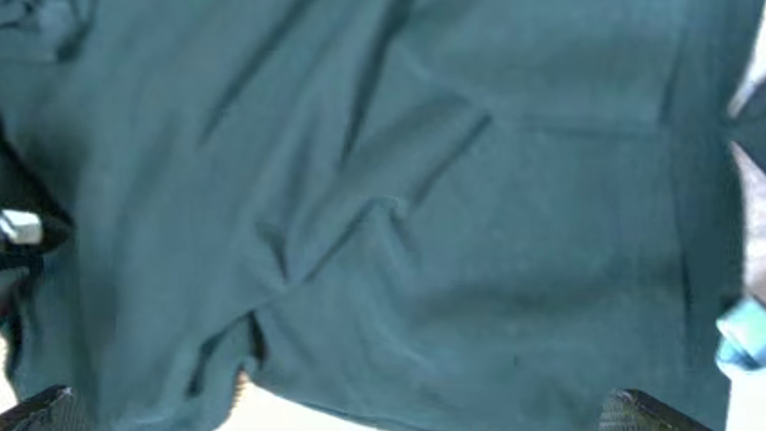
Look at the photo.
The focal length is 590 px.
Operator check: the whole shirt located at 401,191 left or right of TCP?
right
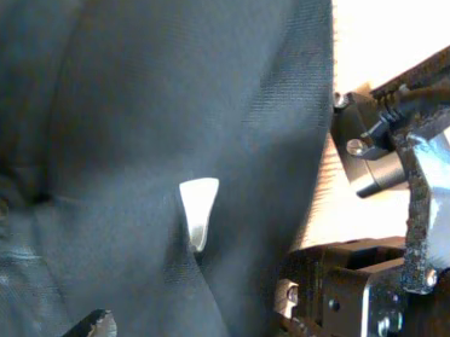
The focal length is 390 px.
Operator check: the black fabric located at 58,120 left or right of TCP?
left
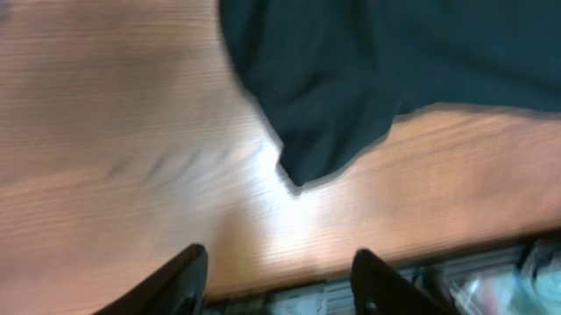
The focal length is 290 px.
Operator check: the black sleeve located at 324,140 left or right of TCP?
right
